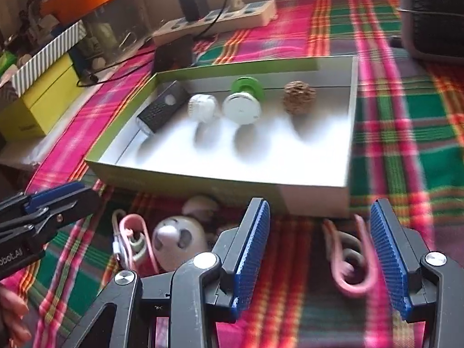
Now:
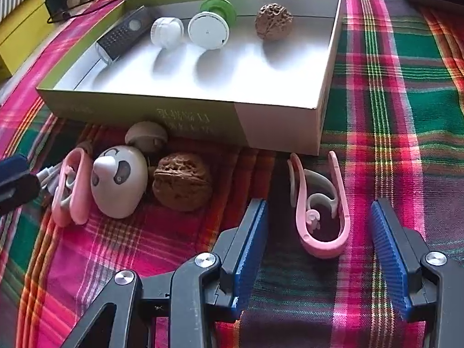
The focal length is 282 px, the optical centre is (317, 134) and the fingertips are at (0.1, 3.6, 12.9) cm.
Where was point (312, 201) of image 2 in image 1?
[344, 255]
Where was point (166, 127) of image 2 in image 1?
[218, 200]
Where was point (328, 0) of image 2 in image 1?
[344, 72]
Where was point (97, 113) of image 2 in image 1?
[149, 185]
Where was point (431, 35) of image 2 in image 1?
[437, 93]
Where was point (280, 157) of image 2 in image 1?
[316, 221]
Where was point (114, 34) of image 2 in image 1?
[152, 109]
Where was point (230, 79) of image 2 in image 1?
[266, 154]
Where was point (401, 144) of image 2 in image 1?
[414, 201]
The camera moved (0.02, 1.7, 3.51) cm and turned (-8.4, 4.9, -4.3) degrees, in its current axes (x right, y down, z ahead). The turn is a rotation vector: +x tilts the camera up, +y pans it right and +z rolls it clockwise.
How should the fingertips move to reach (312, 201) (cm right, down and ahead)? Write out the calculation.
In image 1: (344, 255)
Lens distortion: small
Corrected for the turn = (344, 255) rotated by (8.4, -4.9, 4.3) degrees = (312, 209)
Shift in y = 209 − 201 = 8 px, too small to triangulate
Depth by eye ≈ 11.7 cm
Right of the camera = (x − centre x) × depth / focal length = (312 − 317) × 11.7 / 282 = -0.2 cm
Down from the camera = (y − centre y) × depth / focal length = (201 − 134) × 11.7 / 282 = 2.8 cm
Offset = (right, down, depth) − fingertips = (-0.2, 2.8, 11.7) − (0.1, 3.6, 12.9) = (-0.3, -0.8, -1.2) cm
Is that point where the fingertips would close? maybe
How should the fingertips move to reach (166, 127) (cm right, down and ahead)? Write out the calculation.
In image 1: (218, 200)
Lens distortion: too large to triangulate
Depth by eye ≈ 14.7 cm
Right of the camera ≈ -8.8 cm
Down from the camera ≈ -0.4 cm
Offset = (right, down, depth) − fingertips = (-8.8, -0.4, 14.7) − (0.1, 3.6, 12.9) = (-8.9, -4.0, 1.8) cm
Is that point where the fingertips would close? no
